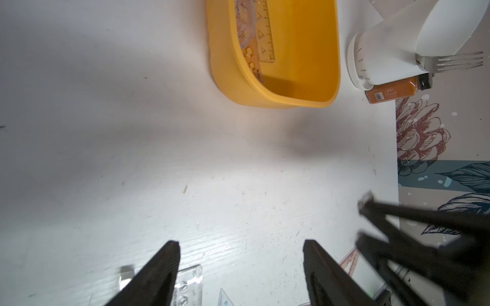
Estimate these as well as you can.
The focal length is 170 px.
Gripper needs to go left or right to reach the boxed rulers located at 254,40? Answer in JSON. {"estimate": "right"}
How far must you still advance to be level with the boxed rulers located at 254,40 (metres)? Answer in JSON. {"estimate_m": 0.194}
